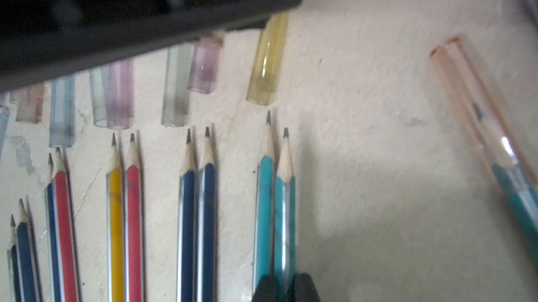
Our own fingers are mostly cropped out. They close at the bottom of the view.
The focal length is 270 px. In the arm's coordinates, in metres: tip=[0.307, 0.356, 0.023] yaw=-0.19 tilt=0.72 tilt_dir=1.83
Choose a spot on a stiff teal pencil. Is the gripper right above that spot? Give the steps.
Stiff teal pencil: at (284, 211)
Going straight down, the gripper lands at: (294, 287)
Error right in the picture ≈ -0.002 m
Error up in the picture ≈ 0.027 m
Picture right, in the arm's axes = (cos(yaw), sin(yaw)) = (cos(-0.19), sin(-0.19)) = (0.982, -0.189)
Picture up, in the arm's axes = (-sin(yaw), cos(yaw)) = (0.189, 0.982)
Move = error right × picture right + error up × picture up = -0.002 × (0.982, -0.189) + 0.027 × (0.189, 0.982) = (0.003, 0.027) m
Target = tip + move = (0.307, 0.356) + (0.003, 0.027) = (0.310, 0.383) m
Distance to move = √(0.003² + 0.027²) = 0.027 m
Lined up (within 0.02 m)? 0.027 ≥ 0.02, so no
